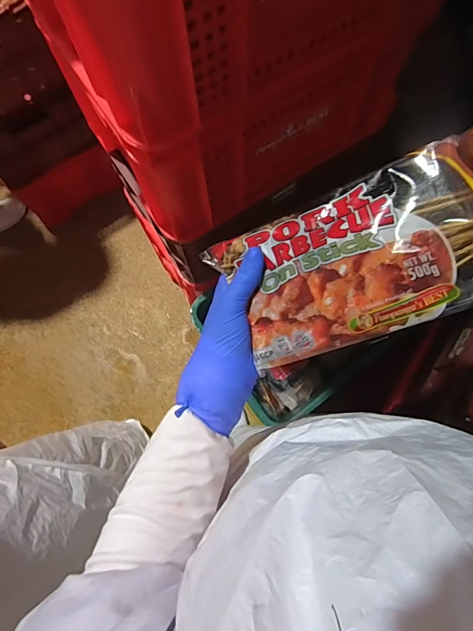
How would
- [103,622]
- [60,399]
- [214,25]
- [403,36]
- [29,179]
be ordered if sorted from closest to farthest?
[103,622] < [214,25] < [403,36] < [29,179] < [60,399]

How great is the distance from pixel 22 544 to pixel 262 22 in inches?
28.65

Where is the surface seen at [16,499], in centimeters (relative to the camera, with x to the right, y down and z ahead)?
(-31.4, 26.1, 60.1)

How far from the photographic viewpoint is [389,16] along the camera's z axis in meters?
0.49

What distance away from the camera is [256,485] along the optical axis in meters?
0.32

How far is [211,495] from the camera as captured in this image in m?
0.37

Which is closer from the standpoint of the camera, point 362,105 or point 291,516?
point 291,516

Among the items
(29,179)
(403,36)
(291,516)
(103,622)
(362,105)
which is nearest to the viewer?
(291,516)

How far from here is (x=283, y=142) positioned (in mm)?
637

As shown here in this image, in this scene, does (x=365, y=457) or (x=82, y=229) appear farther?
(x=82, y=229)

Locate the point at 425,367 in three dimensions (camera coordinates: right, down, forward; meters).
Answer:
(0.389, 0.103, 0.803)

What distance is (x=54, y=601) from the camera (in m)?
0.29

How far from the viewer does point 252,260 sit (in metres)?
0.35

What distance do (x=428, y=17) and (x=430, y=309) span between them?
1.618 feet

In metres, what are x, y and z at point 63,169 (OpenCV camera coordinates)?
(-0.618, -0.531, 1.412)

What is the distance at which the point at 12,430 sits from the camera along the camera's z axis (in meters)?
1.34

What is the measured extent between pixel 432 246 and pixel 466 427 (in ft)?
2.44

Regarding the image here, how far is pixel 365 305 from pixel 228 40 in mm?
305

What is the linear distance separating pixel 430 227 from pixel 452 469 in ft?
0.56

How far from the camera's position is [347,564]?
19.6 cm

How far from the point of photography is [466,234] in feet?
0.94

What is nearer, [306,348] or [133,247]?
[306,348]

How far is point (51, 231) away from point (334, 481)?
59.83 inches
